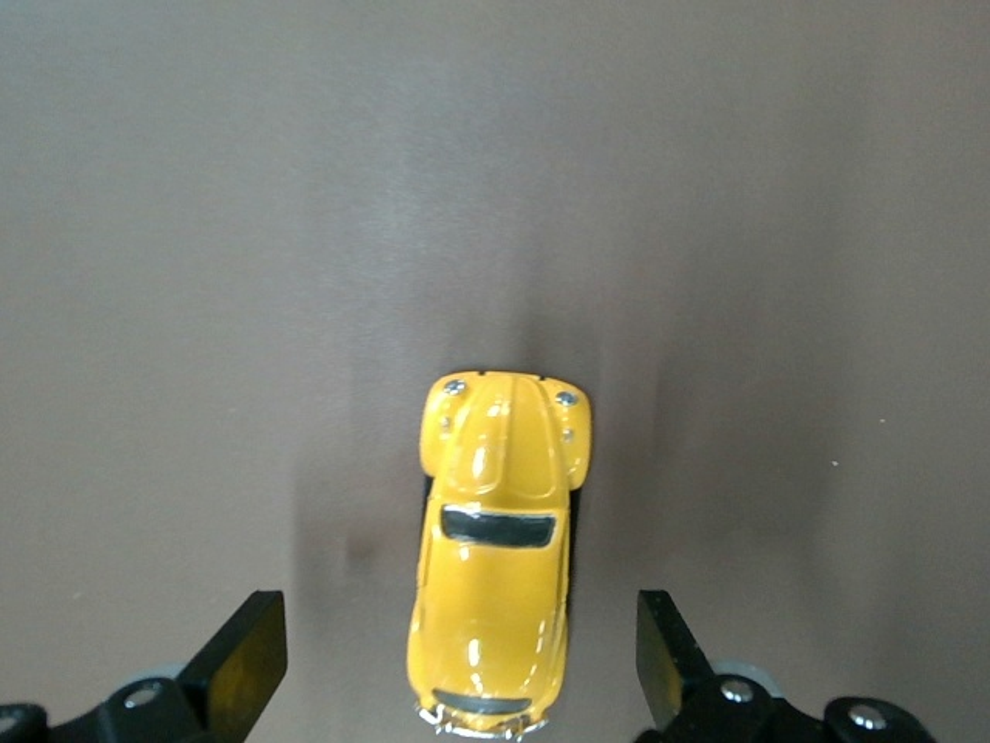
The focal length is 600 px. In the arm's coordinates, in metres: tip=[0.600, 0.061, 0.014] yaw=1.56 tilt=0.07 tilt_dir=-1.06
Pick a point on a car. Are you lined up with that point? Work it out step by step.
Car: pixel (495, 544)
Going straight down, the gripper lands at: (462, 605)
Error right in the picture ≈ 0.010 m
Error up in the picture ≈ 0.022 m
Picture right, in the arm's axes = (cos(yaw), sin(yaw)) = (cos(1.56), sin(1.56)) = (0.011, 1.000)
Picture up, in the arm's axes = (-sin(yaw), cos(yaw)) = (-1.000, 0.011)
Move = error right × picture right + error up × picture up = 0.010 × (0.011, 1.000) + 0.022 × (-1.000, 0.011) = (-0.022, 0.010) m
Target = tip + move = (0.600, 0.061) + (-0.022, 0.010) = (0.578, 0.071) m
Distance to move = √((-0.022)² + 0.010²) = 0.024 m
Lined up (within 0.02 m)? 0.024 ≥ 0.02, so no
